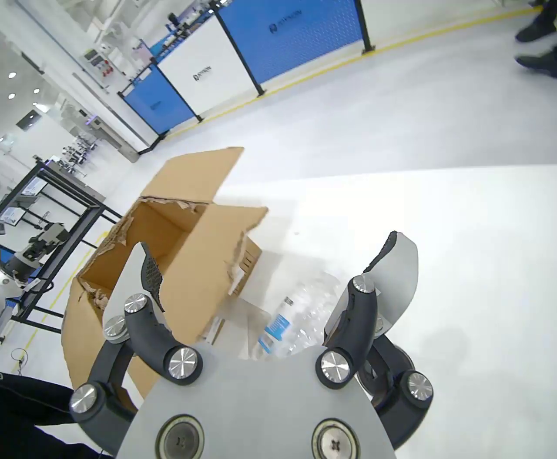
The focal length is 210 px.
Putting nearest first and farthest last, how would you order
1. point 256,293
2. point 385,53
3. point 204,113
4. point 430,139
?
point 256,293, point 430,139, point 385,53, point 204,113

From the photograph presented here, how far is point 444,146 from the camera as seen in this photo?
1.053 m

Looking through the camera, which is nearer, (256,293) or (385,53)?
(256,293)

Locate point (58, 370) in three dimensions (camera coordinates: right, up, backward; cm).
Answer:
(-174.3, -125.1, -168.4)

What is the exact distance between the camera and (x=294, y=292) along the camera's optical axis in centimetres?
29.9

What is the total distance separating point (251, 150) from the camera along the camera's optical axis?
2.097 metres

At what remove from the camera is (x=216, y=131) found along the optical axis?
2913 millimetres

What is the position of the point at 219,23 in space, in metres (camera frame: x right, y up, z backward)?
(-0.513, 2.378, -2.334)

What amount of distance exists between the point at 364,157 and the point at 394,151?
17.2cm

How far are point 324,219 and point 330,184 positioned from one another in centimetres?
8.6

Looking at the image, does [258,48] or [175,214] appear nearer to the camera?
[175,214]

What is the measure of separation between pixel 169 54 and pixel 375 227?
3.785m

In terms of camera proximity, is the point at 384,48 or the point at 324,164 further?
the point at 384,48

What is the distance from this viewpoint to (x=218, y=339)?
1.240 feet

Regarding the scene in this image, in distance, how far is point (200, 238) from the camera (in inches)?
11.32

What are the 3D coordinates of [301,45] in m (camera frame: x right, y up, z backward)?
(0.435, 2.041, -2.270)

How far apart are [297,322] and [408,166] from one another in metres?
1.203

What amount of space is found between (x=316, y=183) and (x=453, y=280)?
11.72 inches

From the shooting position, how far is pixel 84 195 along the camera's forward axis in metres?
1.276

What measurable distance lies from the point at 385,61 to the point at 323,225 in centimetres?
234.9

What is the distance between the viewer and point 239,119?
2766 millimetres

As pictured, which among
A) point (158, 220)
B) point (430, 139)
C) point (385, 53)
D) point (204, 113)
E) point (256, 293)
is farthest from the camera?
point (204, 113)

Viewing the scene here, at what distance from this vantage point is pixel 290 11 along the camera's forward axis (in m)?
2.034
